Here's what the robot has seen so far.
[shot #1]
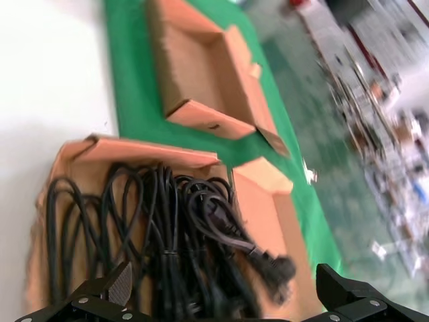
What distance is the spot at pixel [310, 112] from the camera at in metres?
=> approx. 3.80 m
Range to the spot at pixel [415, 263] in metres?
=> approx. 3.71 m
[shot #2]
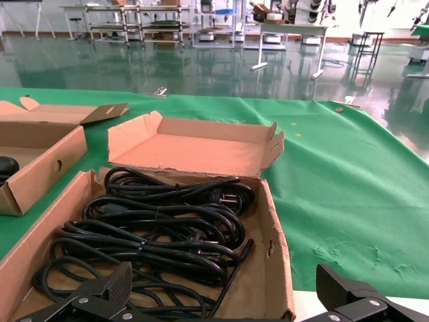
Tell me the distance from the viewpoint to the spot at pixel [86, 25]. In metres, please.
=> approx. 4.70 m
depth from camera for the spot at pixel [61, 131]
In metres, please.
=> approx. 0.46 m
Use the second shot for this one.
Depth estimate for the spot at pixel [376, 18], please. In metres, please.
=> approx. 3.56 m
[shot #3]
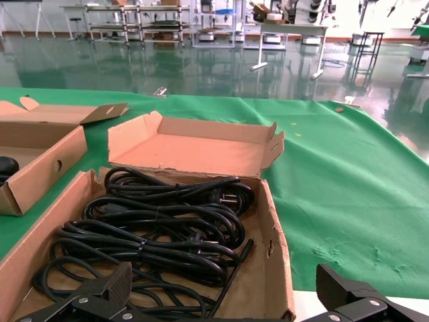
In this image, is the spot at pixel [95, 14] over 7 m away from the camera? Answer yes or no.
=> no
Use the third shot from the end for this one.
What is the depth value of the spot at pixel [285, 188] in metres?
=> approx. 0.52 m
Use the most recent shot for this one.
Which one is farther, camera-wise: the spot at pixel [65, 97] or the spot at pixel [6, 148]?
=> the spot at pixel [65, 97]
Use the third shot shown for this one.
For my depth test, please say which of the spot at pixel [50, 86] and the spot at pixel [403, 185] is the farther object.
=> the spot at pixel [50, 86]
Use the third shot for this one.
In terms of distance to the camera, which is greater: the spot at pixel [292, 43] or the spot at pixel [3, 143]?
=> the spot at pixel [292, 43]
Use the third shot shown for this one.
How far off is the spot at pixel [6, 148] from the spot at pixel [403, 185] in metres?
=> approx. 0.69 m
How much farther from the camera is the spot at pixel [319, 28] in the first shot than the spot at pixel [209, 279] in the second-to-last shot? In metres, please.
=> 4.97 m
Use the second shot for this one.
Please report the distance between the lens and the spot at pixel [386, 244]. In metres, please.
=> approx. 0.31 m
